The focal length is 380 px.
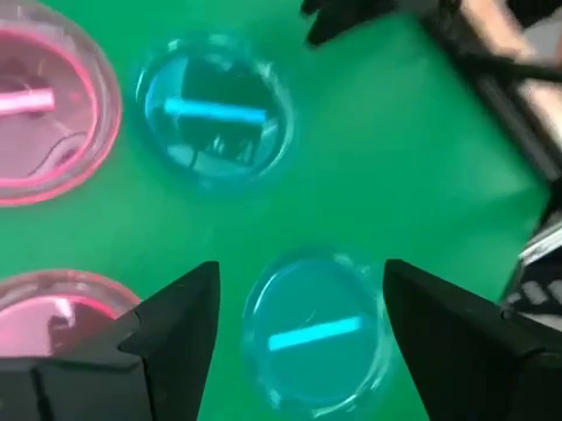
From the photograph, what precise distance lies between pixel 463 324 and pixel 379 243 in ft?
1.08

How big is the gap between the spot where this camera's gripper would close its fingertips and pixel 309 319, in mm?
246

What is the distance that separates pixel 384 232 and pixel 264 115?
0.17 metres

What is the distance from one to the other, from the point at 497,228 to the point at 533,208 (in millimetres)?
80

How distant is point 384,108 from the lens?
42.9cm

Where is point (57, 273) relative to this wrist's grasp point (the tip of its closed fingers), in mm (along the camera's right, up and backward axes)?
(-166, -25, -155)

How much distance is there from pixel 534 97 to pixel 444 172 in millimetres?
212

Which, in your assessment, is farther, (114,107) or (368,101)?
(368,101)

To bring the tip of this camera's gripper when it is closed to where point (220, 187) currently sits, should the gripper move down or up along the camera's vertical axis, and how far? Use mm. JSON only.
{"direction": "up", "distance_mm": 40}

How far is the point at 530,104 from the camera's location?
525mm

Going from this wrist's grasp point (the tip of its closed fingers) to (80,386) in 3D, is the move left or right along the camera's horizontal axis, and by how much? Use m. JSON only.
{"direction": "left", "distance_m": 0.028}

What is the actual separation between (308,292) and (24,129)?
26.6 centimetres

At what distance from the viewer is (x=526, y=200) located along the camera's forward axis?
1.653 ft

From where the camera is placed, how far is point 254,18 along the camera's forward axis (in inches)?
14.92

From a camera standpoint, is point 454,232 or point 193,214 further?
point 454,232

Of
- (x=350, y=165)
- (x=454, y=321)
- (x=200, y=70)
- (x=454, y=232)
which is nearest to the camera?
(x=454, y=321)

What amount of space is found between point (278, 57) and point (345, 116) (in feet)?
0.30

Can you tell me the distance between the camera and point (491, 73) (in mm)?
474

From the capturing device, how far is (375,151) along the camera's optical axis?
412 millimetres

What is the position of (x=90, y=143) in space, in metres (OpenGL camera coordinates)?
(-0.148, 0.052, -0.289)

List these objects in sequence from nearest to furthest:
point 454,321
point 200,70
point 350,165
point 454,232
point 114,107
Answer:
point 454,321 → point 114,107 → point 200,70 → point 350,165 → point 454,232

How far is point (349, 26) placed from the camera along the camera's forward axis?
29.7cm

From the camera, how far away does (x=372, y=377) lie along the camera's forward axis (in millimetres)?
358

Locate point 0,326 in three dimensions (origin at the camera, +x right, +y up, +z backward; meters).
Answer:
(-0.187, -0.078, -0.241)

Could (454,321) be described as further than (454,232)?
No

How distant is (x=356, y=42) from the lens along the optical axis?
430 mm

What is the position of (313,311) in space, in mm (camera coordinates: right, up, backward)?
(29, -92, -345)
